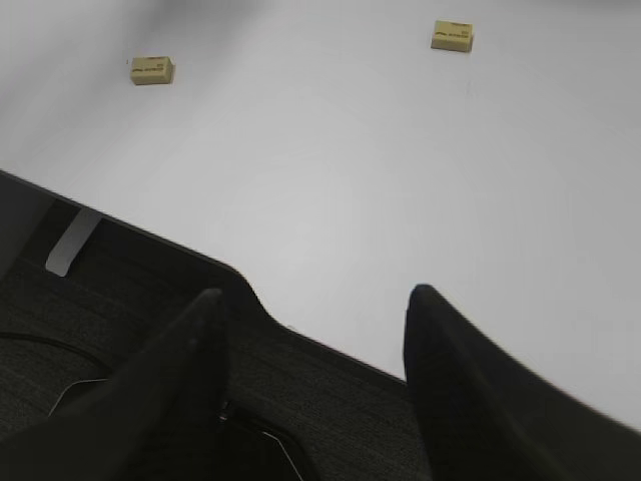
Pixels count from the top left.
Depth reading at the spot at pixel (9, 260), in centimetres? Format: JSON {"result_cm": 110.3}
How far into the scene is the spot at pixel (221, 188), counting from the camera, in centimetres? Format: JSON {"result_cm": 38.0}
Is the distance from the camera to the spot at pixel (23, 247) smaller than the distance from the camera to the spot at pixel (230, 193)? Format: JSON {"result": false}
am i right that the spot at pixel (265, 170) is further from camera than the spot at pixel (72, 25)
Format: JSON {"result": false}
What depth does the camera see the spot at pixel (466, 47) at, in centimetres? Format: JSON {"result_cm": 41.4}
